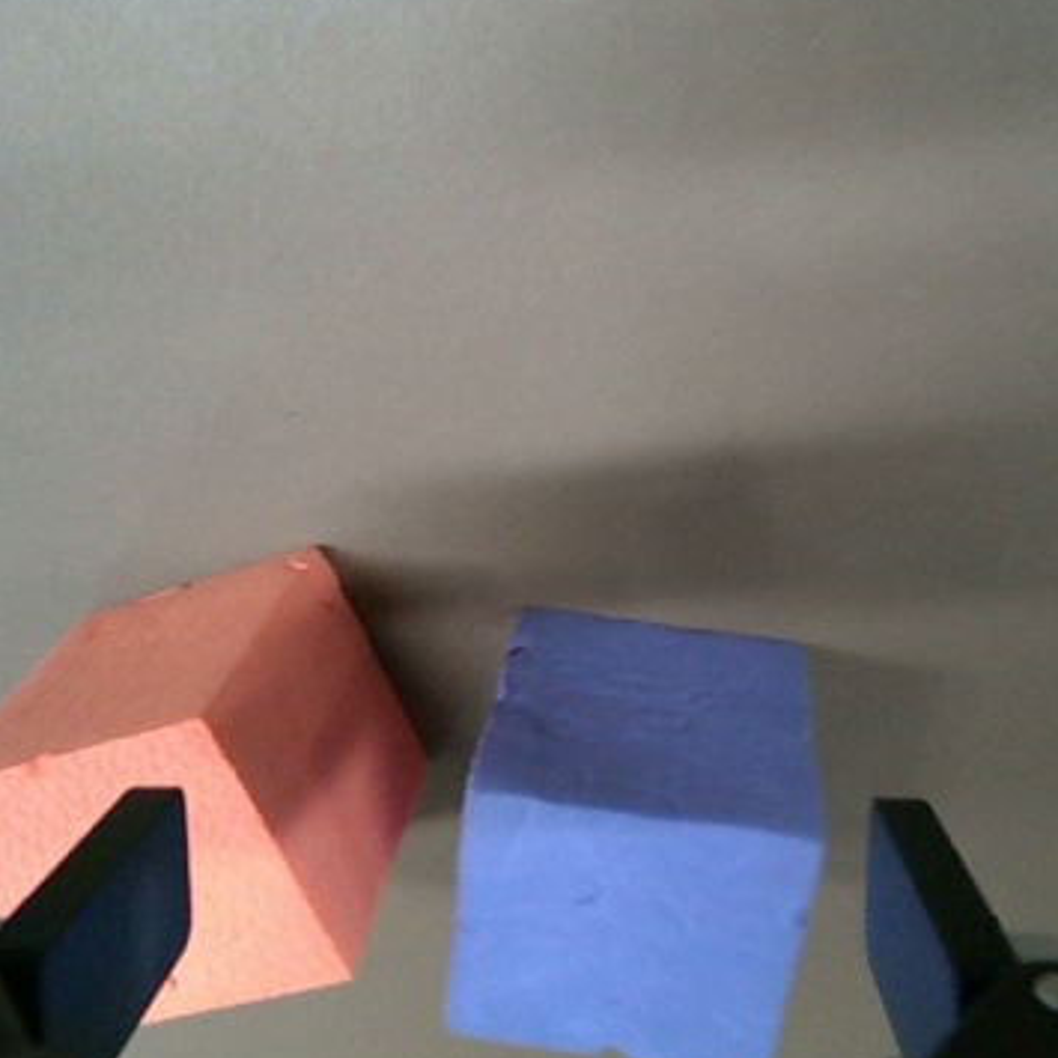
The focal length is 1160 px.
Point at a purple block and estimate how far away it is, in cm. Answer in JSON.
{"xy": [639, 838], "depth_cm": 19.2}
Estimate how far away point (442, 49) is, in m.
0.202
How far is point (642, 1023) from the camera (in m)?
0.207
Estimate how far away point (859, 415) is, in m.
0.222
